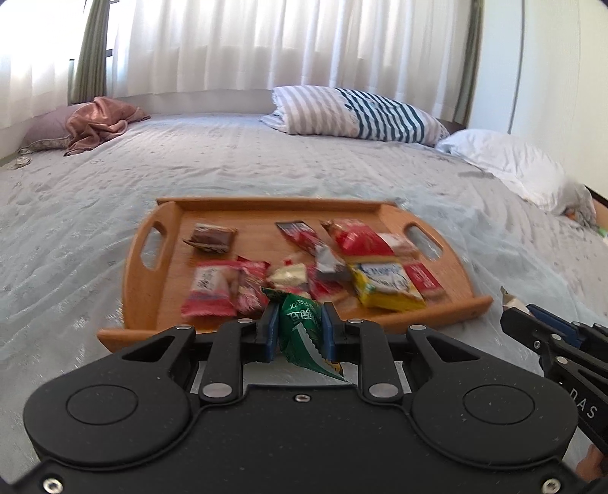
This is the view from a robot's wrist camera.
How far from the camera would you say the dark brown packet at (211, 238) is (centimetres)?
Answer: ~29.9 cm.
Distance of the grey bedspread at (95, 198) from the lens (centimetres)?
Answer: ~40.5 cm.
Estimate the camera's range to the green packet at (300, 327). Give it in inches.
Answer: ~4.8 in.
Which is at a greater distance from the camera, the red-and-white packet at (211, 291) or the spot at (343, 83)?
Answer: The spot at (343, 83).
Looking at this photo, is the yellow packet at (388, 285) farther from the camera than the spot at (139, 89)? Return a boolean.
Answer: False
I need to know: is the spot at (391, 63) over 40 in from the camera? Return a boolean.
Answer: True
